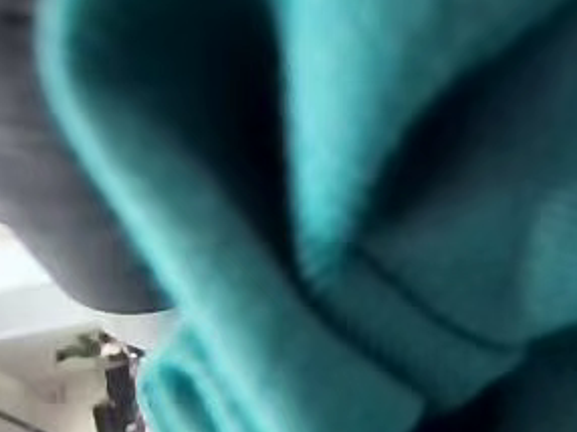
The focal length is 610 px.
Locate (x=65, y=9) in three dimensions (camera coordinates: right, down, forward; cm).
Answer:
(-1.8, -1.7, 5.6)

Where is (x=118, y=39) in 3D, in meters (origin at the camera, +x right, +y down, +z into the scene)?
(-0.014, -0.015, 0.057)

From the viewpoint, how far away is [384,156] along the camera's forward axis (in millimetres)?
51

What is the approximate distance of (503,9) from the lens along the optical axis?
47 mm

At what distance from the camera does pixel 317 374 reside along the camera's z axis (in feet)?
0.18

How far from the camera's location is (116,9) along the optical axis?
0.06 m

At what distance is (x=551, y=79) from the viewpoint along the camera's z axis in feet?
0.16

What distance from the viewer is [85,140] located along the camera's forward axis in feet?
0.19

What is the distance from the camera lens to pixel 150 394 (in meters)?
0.07

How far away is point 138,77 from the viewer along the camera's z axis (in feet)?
0.19

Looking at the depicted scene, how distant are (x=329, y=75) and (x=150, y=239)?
0.074 feet

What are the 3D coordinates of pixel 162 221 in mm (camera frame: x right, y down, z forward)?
(-11, 0, 57)

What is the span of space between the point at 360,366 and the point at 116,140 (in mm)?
30

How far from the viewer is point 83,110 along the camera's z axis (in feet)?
0.19
